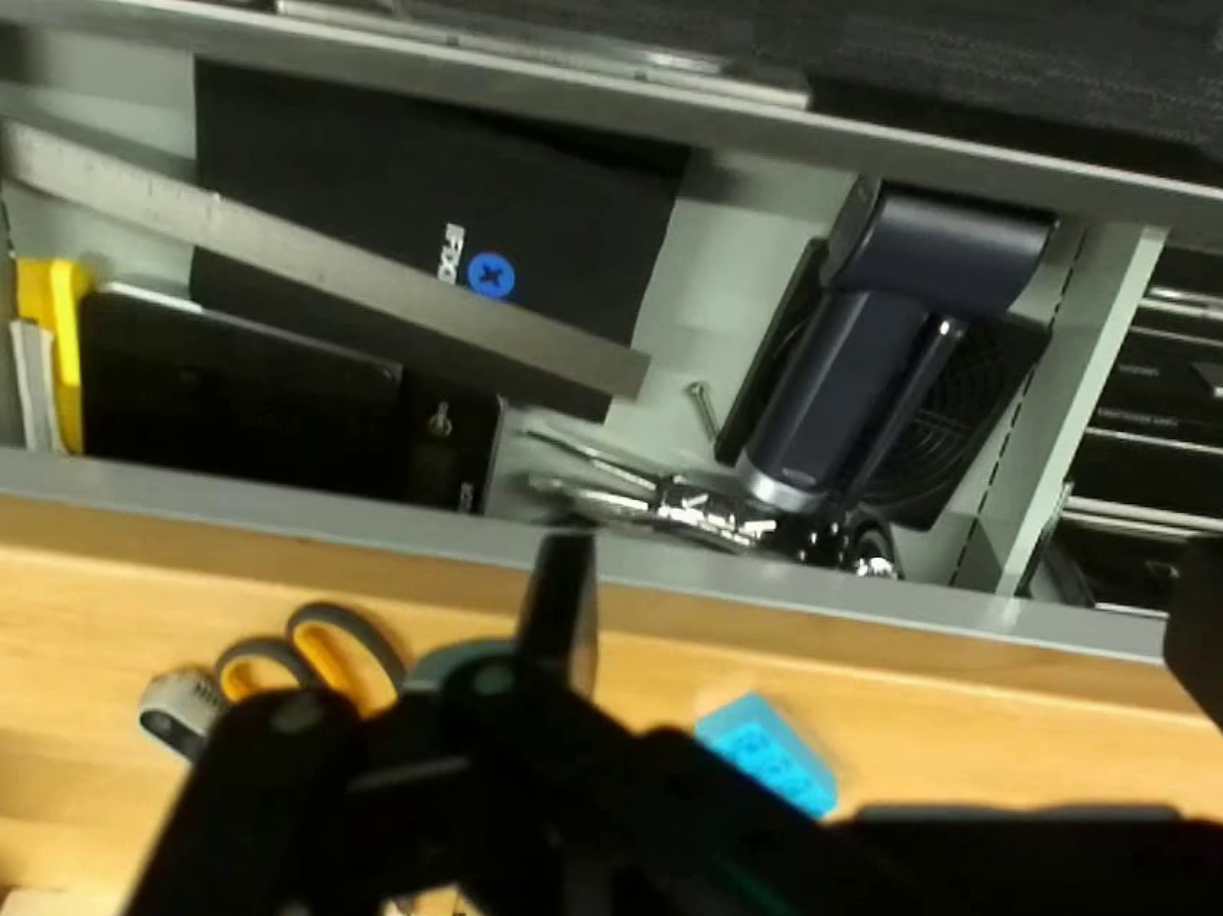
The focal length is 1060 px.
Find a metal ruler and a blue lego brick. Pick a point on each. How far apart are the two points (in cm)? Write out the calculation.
Metal ruler: pixel (509, 351), depth ≈ 52.2 cm
Blue lego brick: pixel (746, 734), depth ≈ 46.5 cm
Offset across the image ≈ 21.1 cm
Depth offset = 52.2 − 46.5 = 5.7 cm
Total distance = √(offset across the image² + depth offset²) = √(21.1² + 5.7²) = 21.9 cm
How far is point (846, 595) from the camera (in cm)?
50.5
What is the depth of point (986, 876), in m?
0.087
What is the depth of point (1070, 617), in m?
0.521
